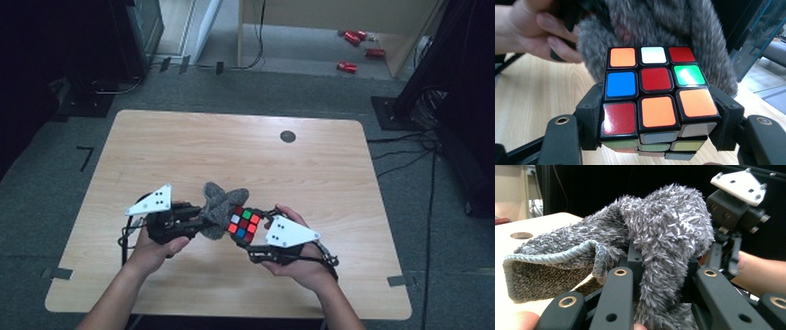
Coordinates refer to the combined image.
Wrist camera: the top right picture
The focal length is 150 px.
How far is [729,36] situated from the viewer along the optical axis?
123.4cm

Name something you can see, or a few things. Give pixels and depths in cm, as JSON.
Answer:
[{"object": "scrambled puzzle cube", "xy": [656, 88], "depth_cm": 8.0}]

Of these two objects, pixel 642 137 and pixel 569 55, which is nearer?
pixel 642 137

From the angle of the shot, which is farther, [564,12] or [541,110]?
[541,110]

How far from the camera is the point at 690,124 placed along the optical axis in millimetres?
70

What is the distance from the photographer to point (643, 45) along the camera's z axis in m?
0.112

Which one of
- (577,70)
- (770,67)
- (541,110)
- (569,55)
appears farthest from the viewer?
(770,67)

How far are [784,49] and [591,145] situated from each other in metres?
3.242

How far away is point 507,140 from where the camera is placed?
0.189 m

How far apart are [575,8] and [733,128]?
6.05 inches

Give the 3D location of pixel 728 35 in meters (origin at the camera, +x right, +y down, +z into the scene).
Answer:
(0.732, -0.388, 1.225)

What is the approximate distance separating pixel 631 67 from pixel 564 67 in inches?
11.88

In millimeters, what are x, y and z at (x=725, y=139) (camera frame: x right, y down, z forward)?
(42, 28, 73)

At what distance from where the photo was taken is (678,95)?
0.077m

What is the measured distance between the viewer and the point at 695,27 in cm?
10.4

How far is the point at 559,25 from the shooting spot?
0.521 feet

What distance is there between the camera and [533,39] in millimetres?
192

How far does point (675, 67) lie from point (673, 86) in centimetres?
1.3
